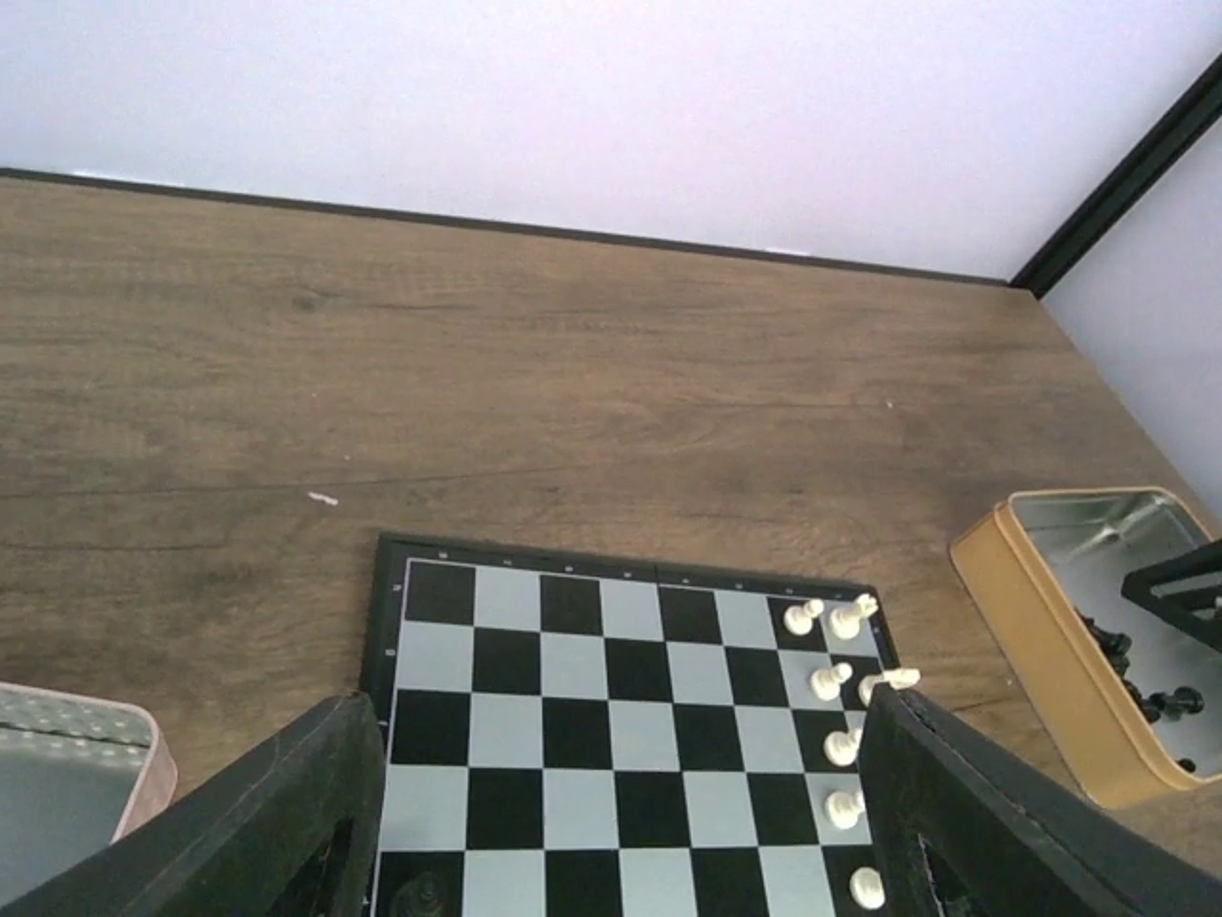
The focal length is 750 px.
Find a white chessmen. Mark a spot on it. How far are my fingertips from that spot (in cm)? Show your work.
Where the fingertips would meet: at (623, 737), depth ≈ 9.5 cm
White chessmen: at (846, 619), depth ≈ 40.9 cm
Forward = object depth − fingertip depth = 40.9 − 9.5 = 31.4 cm
Right of the fingertips ≈ 12.4 cm
Down from the fingertips ≈ 5.0 cm
Total distance = √(forward² + right² + down²) = √(31.4² + 12.4² + 5.0²) = 34.1 cm
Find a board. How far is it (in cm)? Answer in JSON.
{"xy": [604, 726], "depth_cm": 33.6}
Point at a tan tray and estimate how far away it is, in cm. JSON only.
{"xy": [1093, 535], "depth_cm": 56.7}
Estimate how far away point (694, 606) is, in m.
0.392
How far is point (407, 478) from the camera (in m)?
0.402
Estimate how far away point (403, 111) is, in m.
0.503
